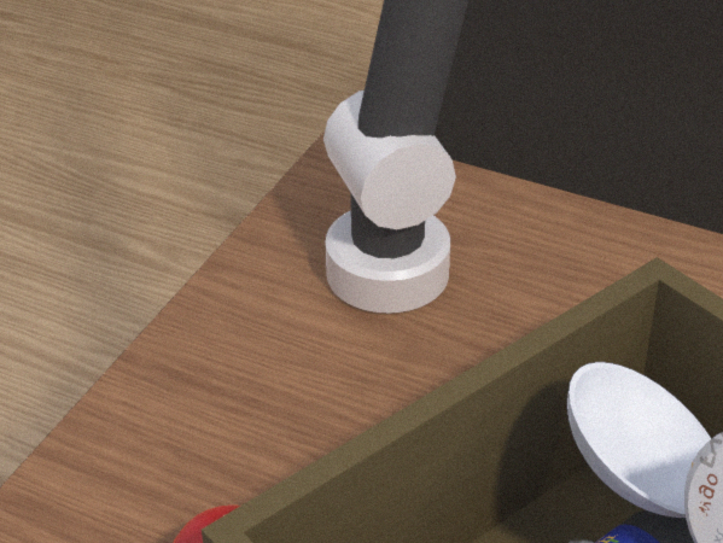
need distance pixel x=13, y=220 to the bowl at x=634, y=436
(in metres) Approximately 1.58 metres.
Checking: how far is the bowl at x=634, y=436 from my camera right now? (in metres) Approximately 0.74 metres.
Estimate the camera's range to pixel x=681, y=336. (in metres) Approximately 0.79 metres.
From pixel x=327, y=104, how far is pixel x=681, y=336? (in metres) Approximately 1.65 metres.
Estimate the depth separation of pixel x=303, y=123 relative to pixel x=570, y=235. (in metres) Approximately 1.35 metres.
